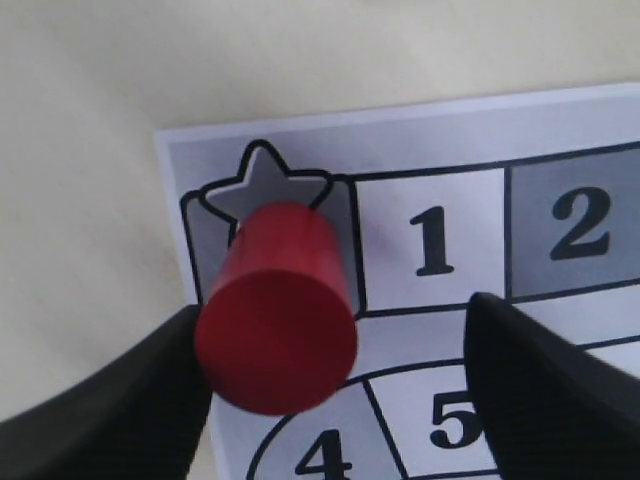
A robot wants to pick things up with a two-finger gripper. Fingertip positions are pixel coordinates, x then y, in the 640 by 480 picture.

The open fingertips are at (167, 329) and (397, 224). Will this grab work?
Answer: Yes

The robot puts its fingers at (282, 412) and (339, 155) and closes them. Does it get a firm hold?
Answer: Yes

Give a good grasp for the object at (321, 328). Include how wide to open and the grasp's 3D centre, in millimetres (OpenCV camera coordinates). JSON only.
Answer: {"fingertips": [[177, 280], [384, 292]], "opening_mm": 53, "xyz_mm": [-9, 17, 127]}

